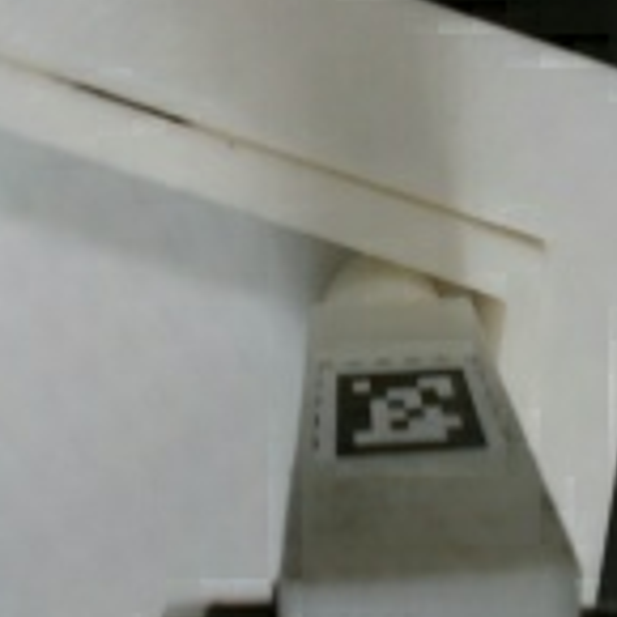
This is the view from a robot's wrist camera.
how far away is point <453, 372> from the camera in this shot
Tell me briefly.
Point <453, 372> appears at a camera distance of 9.3 centimetres.
Please compare point <185, 155> and point <304, 248> and say which is nearer to the camera. Use a full sentence.
When point <185, 155> and point <304, 248> are compared by distance to the camera, the closer is point <185, 155>.
What is the depth value of point <14, 321>? Tell me briefly.
The camera is separated from point <14, 321> by 15.6 centimetres.
Based on this photo, what's the distance between point <14, 321> and point <185, 155>? Tell me briefly.
The distance of point <14, 321> from point <185, 155> is about 5.5 centimetres.
